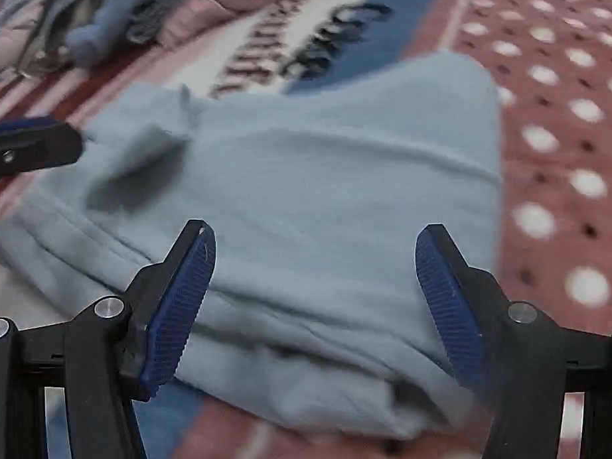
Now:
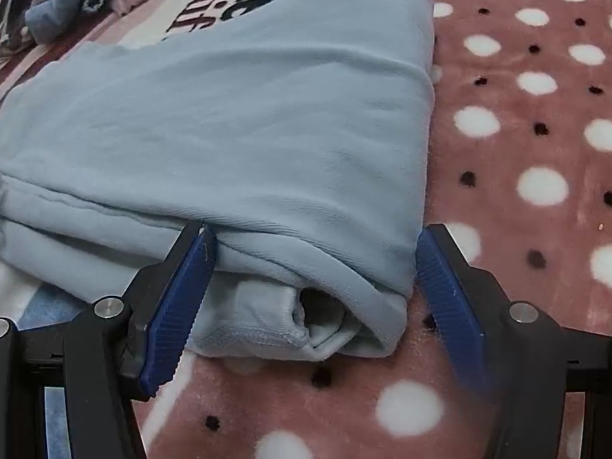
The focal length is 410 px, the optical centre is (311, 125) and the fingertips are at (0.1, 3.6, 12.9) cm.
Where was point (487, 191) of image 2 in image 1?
[541, 289]
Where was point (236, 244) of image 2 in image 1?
[333, 337]
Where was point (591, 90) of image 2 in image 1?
out of view
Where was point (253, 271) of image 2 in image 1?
[349, 362]
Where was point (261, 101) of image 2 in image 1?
[347, 192]
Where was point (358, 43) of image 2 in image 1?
[443, 145]
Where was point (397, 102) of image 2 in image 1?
[477, 207]
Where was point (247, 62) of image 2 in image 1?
[331, 147]
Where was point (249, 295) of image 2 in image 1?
[345, 383]
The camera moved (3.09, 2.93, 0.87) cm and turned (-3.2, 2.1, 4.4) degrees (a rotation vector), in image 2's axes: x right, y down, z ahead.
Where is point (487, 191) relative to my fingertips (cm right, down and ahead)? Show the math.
In image 1: (541, 289)
Lens distortion: too large to triangulate
Depth ~ 14.2 cm
Right of the camera ~ 6.6 cm
Down from the camera ~ 2.5 cm
From the fingertips = (right, down, depth) - fingertips = (6.6, 2.5, 14.2) - (0.1, 3.6, 12.9) = (6.5, -1.1, 1.3) cm
Between the fingers? no
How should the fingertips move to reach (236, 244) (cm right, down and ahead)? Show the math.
In image 1: (333, 337)
Lens distortion: too large to triangulate
Depth ~ 11.4 cm
Right of the camera ~ -2.2 cm
Down from the camera ~ 3.5 cm
From the fingertips = (right, down, depth) - fingertips = (-2.2, 3.5, 11.4) - (0.1, 3.6, 12.9) = (-2.3, -0.1, -1.5) cm
Between the fingers? maybe
